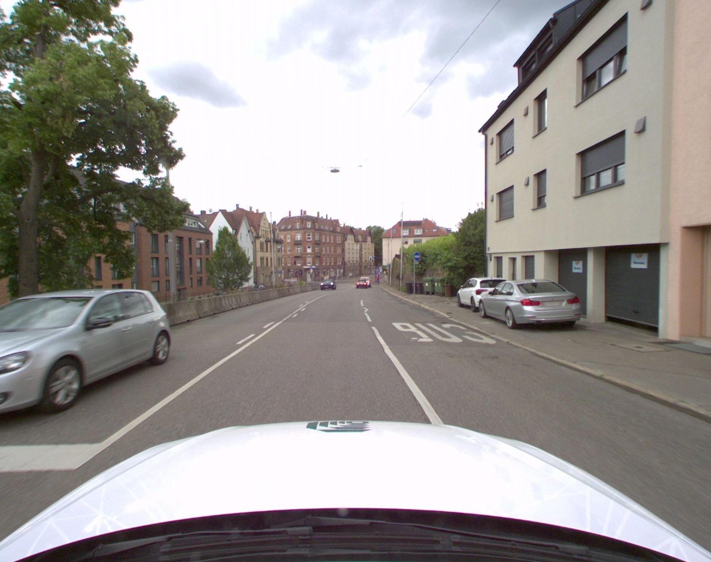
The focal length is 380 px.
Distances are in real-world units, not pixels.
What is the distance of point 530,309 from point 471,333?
1.80 m

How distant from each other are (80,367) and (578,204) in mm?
13481

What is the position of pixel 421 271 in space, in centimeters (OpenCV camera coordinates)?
(564, -83, 3419)

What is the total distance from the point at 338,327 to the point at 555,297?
20.1 feet

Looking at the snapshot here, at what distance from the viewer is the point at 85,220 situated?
47.4 ft

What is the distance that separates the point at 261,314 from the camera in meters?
16.7

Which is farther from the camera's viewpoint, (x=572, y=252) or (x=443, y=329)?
(x=572, y=252)

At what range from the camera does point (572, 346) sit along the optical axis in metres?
8.46

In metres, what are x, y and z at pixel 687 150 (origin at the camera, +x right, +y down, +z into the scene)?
(7.09, -2.78, 8.65)

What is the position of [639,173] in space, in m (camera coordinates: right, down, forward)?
(6.92, -2.61, 9.82)

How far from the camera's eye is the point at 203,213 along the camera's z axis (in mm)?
73450

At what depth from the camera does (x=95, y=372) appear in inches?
196

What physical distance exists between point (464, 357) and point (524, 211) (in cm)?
1123

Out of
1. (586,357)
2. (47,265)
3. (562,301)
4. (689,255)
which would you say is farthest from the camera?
(47,265)

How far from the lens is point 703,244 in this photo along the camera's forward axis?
340 inches

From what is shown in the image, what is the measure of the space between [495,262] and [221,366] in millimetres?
16981

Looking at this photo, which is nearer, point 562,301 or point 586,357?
point 586,357

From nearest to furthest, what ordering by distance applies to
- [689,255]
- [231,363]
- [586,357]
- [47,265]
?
[231,363] → [586,357] → [689,255] → [47,265]

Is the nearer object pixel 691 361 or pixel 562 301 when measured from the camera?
pixel 691 361

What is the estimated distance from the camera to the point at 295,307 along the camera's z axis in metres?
20.5

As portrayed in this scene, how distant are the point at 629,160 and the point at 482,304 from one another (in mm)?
6353

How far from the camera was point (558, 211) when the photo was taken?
45.0 feet

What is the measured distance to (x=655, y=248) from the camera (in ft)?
33.4
